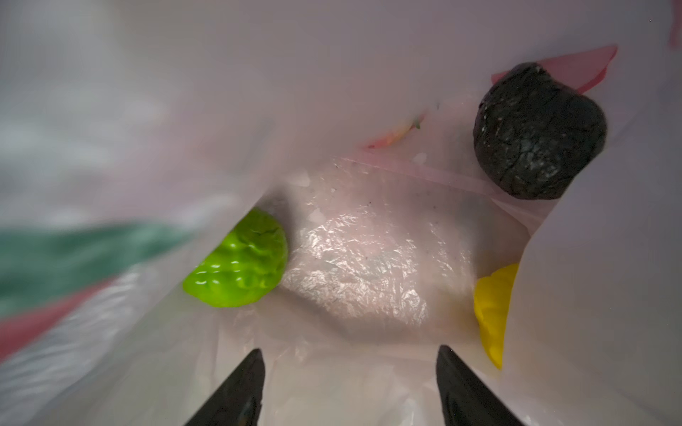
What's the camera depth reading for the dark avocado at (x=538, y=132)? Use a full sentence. Along the camera's viewing axis, the dark avocado at (x=538, y=132) is 5.1 inches out.
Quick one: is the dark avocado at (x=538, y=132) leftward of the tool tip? no
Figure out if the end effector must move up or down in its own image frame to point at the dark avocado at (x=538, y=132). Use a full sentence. Pointing the TCP at the dark avocado at (x=538, y=132) means moving it in the image up.
